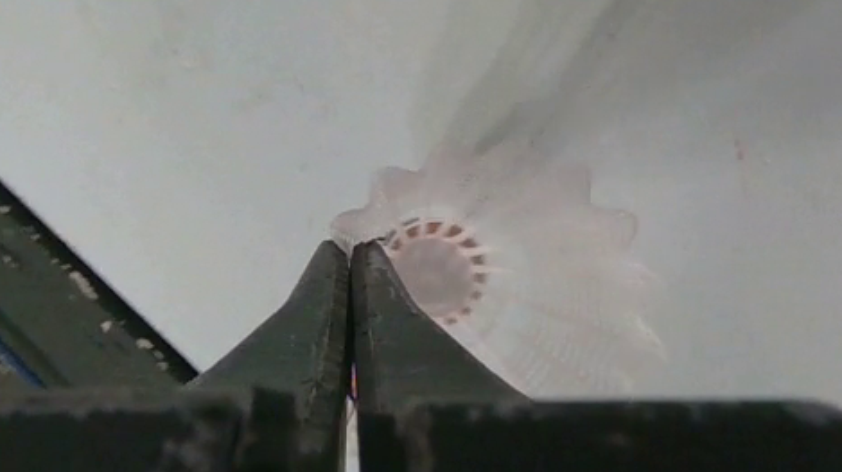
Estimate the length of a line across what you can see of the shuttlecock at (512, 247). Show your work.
Actual size ≈ 8.1 cm
Endpoints: (418, 169), (652, 365)
Size in the image = √((652 - 418)² + (365 - 169)²) = 305 px
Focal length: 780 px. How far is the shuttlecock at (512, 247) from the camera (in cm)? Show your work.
Depth = focal length × actual size / size in the image = 780 × 8.1 / 305 = 20.7 cm
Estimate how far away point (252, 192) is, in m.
0.248
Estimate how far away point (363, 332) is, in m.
0.096
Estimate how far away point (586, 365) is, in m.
0.208
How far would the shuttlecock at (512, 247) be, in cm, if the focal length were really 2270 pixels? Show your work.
Depth = focal length × actual size / size in the image = 2270 × 8.1 / 305 = 60.3 cm
